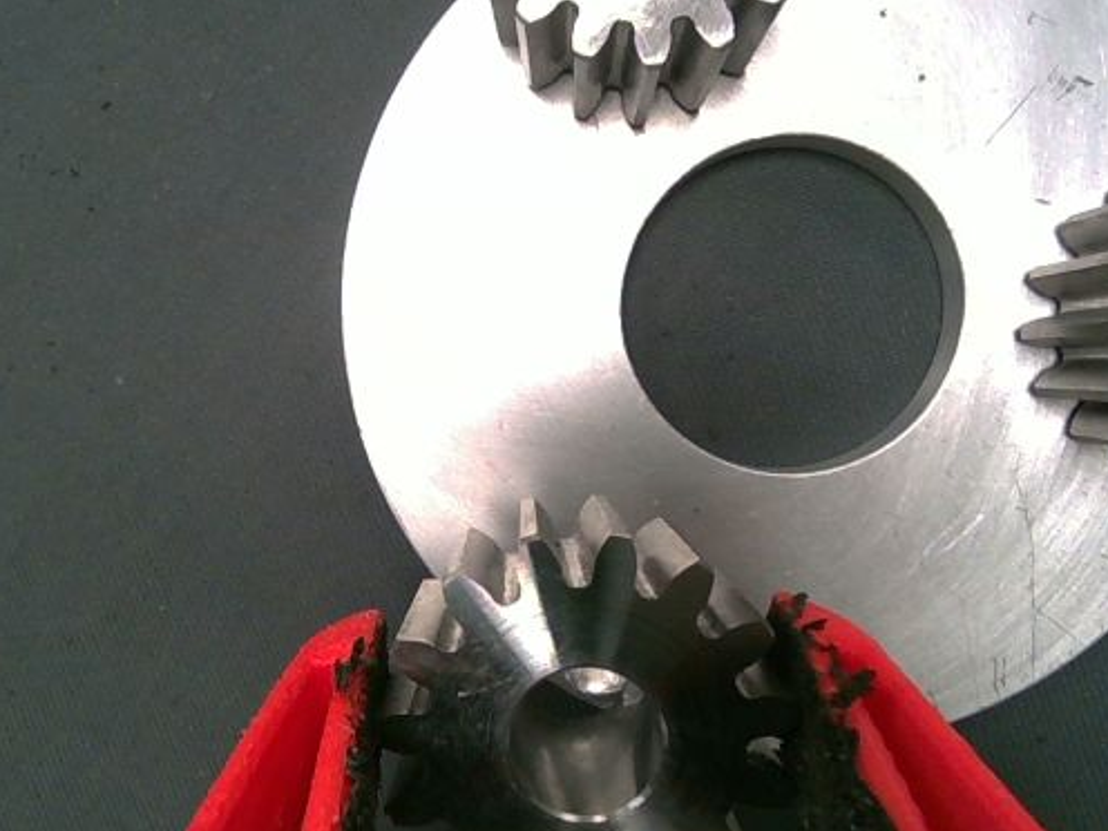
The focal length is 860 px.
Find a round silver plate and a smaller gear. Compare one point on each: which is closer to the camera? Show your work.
Round silver plate: at (1033, 86), depth ≈ 12.4 cm
Smaller gear: at (570, 782), depth ≈ 8.7 cm
Comparison: 8.7 < 12.4
Closer: smaller gear
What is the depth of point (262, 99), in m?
0.138
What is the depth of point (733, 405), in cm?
13.6
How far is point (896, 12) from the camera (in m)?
0.125
